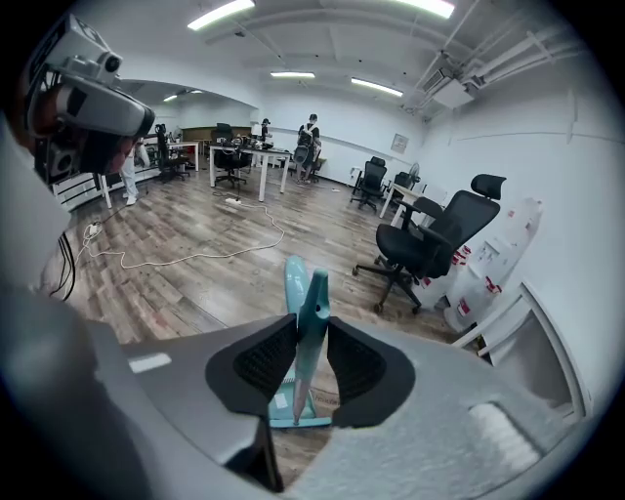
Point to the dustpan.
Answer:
[287, 415]

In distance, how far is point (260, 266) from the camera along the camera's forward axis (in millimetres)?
1111

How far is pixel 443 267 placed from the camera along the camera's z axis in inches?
30.37

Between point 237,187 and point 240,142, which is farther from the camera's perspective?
point 237,187

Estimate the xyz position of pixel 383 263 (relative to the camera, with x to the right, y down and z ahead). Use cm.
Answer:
(71.4, 18.0, 140.2)

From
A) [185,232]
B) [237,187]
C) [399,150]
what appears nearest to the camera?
[185,232]

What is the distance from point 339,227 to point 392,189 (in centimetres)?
151.8

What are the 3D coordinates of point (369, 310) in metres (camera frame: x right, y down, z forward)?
(0.419, 0.477, 0.995)

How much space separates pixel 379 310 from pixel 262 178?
2.15m

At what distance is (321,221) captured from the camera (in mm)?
2059

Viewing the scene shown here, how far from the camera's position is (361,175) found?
4134 mm

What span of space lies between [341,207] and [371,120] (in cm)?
332.4

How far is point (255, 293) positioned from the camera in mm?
902

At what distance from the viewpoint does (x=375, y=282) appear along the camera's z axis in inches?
49.30

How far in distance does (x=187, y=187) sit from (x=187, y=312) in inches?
98.54

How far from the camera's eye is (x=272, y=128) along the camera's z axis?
4.37 metres

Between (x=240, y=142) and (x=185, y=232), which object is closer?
(x=185, y=232)

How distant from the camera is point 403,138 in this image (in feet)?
11.28
